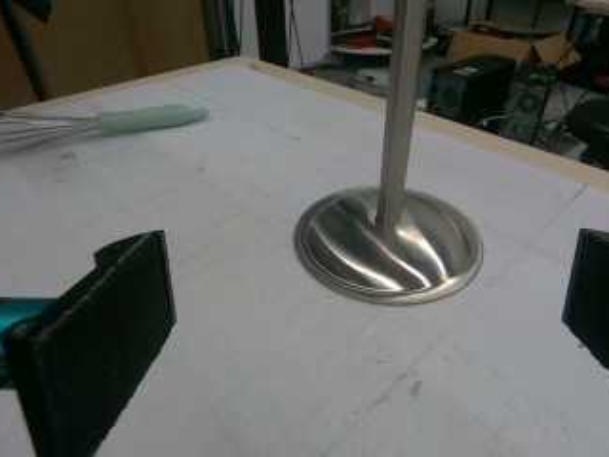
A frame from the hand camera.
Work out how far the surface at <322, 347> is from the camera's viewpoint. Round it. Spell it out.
Twenty-five centimetres.

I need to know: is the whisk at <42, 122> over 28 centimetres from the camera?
Yes.

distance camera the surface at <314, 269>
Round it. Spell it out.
Thirty centimetres.

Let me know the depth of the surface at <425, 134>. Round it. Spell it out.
Forty-eight centimetres.

